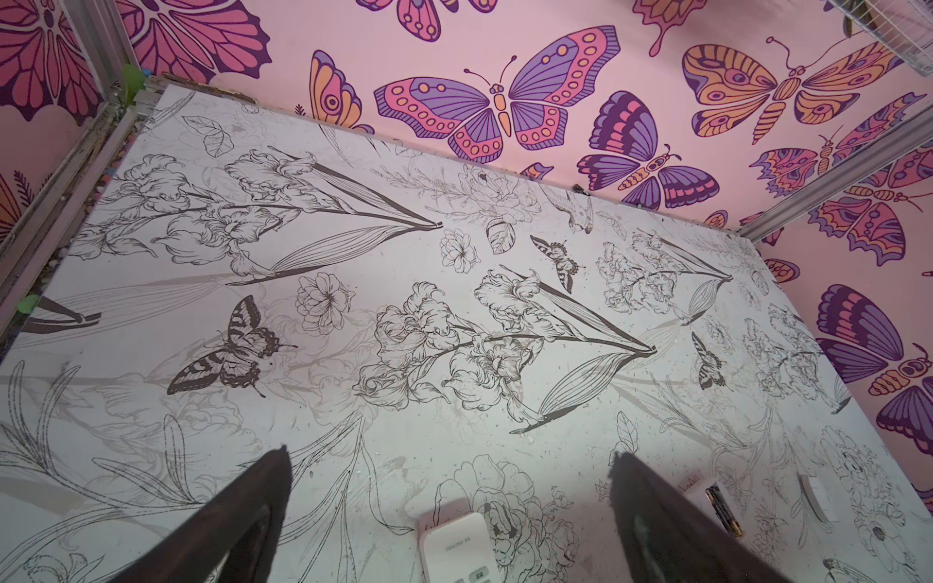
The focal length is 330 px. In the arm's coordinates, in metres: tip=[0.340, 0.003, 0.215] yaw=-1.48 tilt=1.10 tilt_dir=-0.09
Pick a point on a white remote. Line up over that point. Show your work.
White remote: pixel (458, 559)
Spot straight below the gripper: (356, 509)
Offset right in the picture: about 0.077 m
Offset up in the picture: about -0.031 m
Picture right, in the arm's axes = (cos(yaw), sin(yaw)) = (cos(-1.48), sin(-1.48)) = (0.091, -0.996)
Picture up, in the arm's axes = (-sin(yaw), cos(yaw)) = (0.996, 0.091)
Move = offset right * picture right + offset up * picture up = 0.077 * (0.091, -0.996) + (-0.031) * (0.996, 0.091) = (-0.024, -0.080) m
Target = tip + move = (0.340, 0.003) + (-0.024, -0.080) = (0.316, -0.077) m
Length of the move = sqrt((-0.024)^2 + (-0.080)^2) = 0.084 m
Lined up before moving (within 0.02 m)? 0.084 >= 0.02, so no
